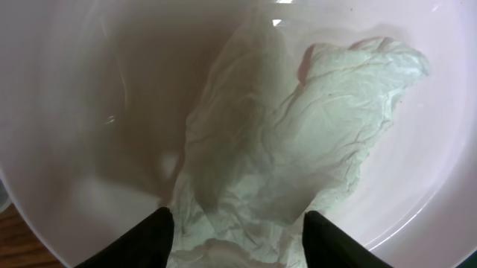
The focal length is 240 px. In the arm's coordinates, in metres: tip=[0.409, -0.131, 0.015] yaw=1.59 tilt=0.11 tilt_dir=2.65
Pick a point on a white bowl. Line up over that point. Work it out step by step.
White bowl: pixel (90, 50)
Going straight down, the gripper lands at: (236, 218)
Gap right in the image: about -0.046 m
Gap up in the image: about 0.063 m
Image right, in the arm's axes = (cos(yaw), sin(yaw)) = (cos(1.59), sin(1.59)) = (-0.019, 1.000)
Image up, in the arm's axes = (-sin(yaw), cos(yaw)) = (-1.000, -0.019)
Move = gap right * image right + gap up * image up = -0.046 * (-0.019, 1.000) + 0.063 * (-1.000, -0.019) = (-0.062, -0.047) m
Target = tip + move = (0.409, -0.131) + (-0.062, -0.047) = (0.347, -0.178) m
Length of the move = sqrt((-0.062)^2 + (-0.047)^2) = 0.078 m
Already lined up (within 0.02 m)? 0.078 >= 0.02, so no
